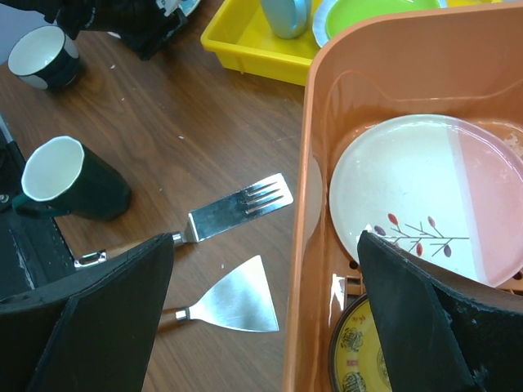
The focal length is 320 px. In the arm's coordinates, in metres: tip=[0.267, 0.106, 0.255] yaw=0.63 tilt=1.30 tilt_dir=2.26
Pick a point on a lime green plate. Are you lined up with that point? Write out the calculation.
Lime green plate: at (347, 12)
Where the gripper would land if it went straight down: (287, 272)
Offset right in the image: about 0.081 m
Offset up in the image: about 0.396 m
Image right, in the arm's axes = (cos(yaw), sin(yaw)) = (cos(0.63), sin(0.63)) = (0.808, 0.589)
Image up, in the arm's axes = (-sin(yaw), cos(yaw)) = (-0.589, 0.808)
Move = offset right * image right + offset up * image up = 0.081 * (0.808, 0.589) + 0.396 * (-0.589, 0.808) = (-0.168, 0.368) m
Goal = tip + move = (0.267, 0.106) + (-0.168, 0.368) = (0.099, 0.474) m
Length of the move = sqrt((-0.168)^2 + 0.368^2) = 0.405 m
Lined up (within 0.02 m)? 0.405 >= 0.02, so no
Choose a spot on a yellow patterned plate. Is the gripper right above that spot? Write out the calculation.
Yellow patterned plate: at (356, 363)
Where the gripper would land if it went straight down: (287, 272)
Offset right in the image: about 0.046 m
Offset up in the image: about -0.062 m
Image right, in the arm's axes = (cos(yaw), sin(yaw)) = (cos(0.63), sin(0.63)) = (0.808, 0.589)
Image up, in the arm's axes = (-sin(yaw), cos(yaw)) = (-0.589, 0.808)
Move = offset right * image right + offset up * image up = 0.046 * (0.808, 0.589) + (-0.062) * (-0.589, 0.808) = (0.074, -0.023) m
Goal = tip + move = (0.267, 0.106) + (0.074, -0.023) = (0.341, 0.083) m
Length of the move = sqrt(0.074^2 + (-0.023)^2) = 0.077 m
Lined up (within 0.02 m)? 0.077 >= 0.02, so no
